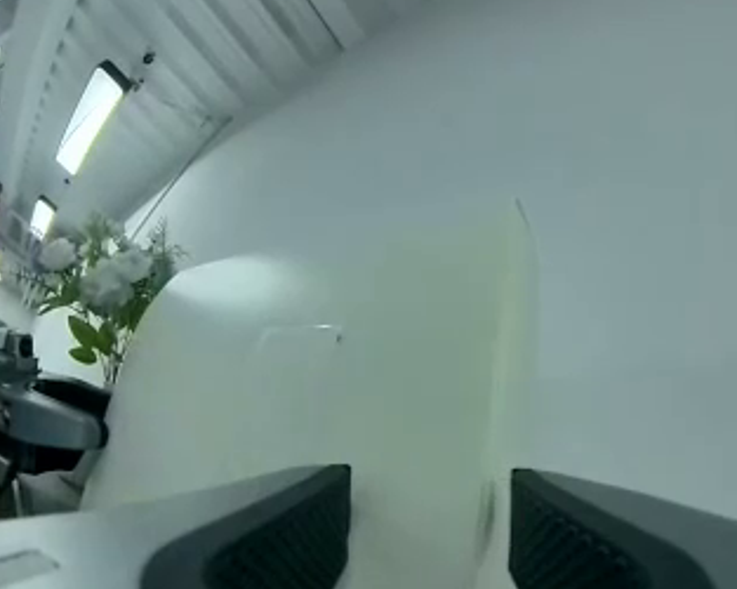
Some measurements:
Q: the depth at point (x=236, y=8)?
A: 134.0 cm
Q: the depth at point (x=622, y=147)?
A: 23.9 cm
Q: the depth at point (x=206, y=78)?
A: 168.8 cm
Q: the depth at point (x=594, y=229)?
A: 21.6 cm
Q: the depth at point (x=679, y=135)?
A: 21.0 cm
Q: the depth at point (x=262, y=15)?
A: 134.4 cm
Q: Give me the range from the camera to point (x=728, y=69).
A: 20.7 cm
